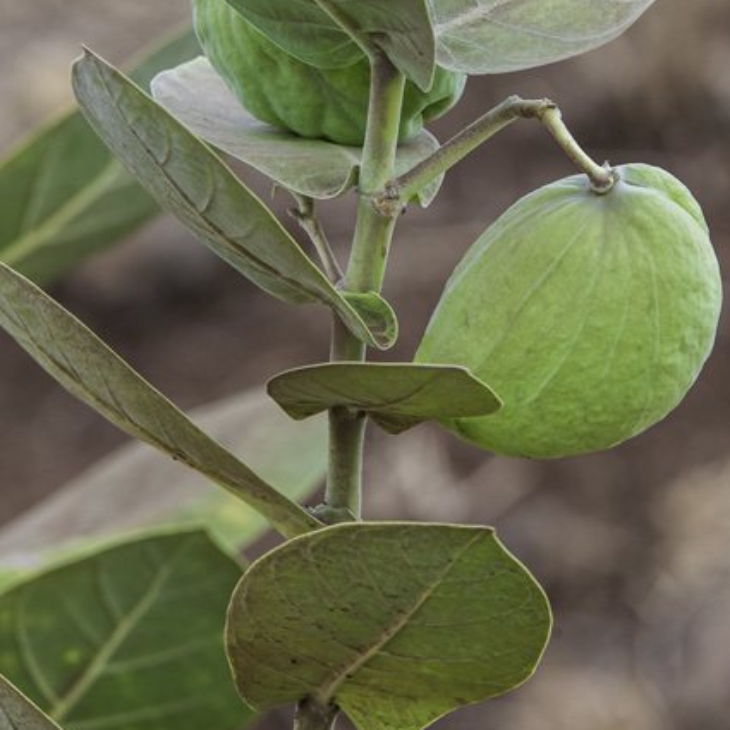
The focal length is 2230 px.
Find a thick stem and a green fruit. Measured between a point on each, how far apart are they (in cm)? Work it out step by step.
Thick stem: at (352, 352), depth ~ 64.9 cm
Green fruit: at (583, 313), depth ~ 65.2 cm
Offset across the image ~ 6.8 cm
Depth offset = 65.2 - 64.9 = 0.3 cm
Straight-line distance = sqrt(offset across the image**2 + depth offset**2) = sqrt(6.8**2 + 0.3**2) = 6.8 cm
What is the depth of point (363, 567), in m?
0.620
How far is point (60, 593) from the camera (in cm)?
79.6
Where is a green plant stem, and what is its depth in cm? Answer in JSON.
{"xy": [486, 133], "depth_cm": 64.1}
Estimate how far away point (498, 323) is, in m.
0.653
